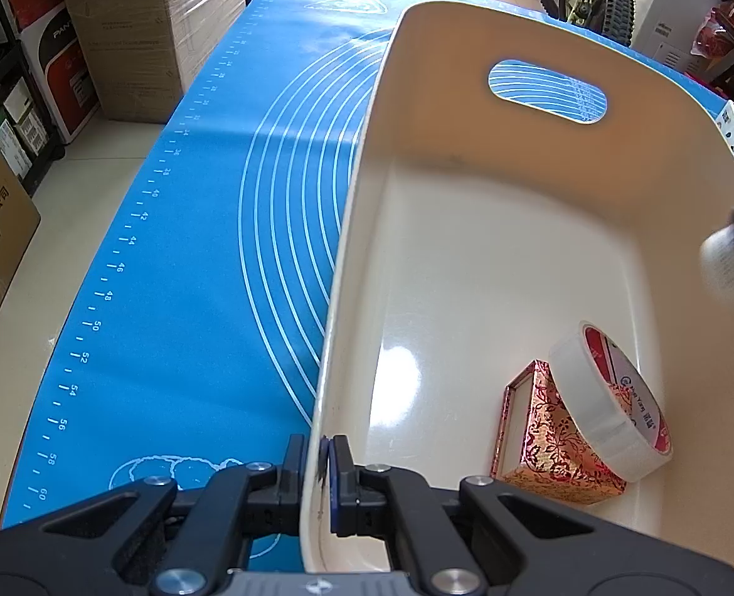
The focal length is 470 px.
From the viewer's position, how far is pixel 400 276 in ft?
0.864

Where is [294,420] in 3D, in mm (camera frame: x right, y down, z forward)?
(-35, 59, 219)

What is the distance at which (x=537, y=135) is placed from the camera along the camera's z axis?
285 mm

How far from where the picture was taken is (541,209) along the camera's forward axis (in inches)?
12.01

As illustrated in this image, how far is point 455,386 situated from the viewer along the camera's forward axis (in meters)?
0.234

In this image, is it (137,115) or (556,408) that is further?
(137,115)

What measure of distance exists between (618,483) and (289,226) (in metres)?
0.226

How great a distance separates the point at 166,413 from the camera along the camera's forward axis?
8.36 inches

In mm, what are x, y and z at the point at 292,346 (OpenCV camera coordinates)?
(-39, 25, 239)

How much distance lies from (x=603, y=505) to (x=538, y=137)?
0.227m

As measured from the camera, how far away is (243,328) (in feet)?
0.788

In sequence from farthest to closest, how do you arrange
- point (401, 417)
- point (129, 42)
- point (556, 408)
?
1. point (129, 42)
2. point (401, 417)
3. point (556, 408)

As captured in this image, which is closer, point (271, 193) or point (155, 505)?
point (155, 505)

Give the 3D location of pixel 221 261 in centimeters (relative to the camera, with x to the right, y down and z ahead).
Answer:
(-8.3, -2.2, 25.9)

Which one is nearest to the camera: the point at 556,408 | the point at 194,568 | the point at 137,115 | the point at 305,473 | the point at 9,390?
the point at 194,568

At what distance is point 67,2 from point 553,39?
3.040 ft

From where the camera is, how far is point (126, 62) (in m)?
0.805

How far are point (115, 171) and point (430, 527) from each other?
1.018 m

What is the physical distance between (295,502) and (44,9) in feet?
3.402

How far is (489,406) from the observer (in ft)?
0.758

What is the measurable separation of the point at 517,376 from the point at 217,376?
0.493 feet

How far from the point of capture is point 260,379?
0.227 metres

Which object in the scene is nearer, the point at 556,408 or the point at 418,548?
the point at 418,548
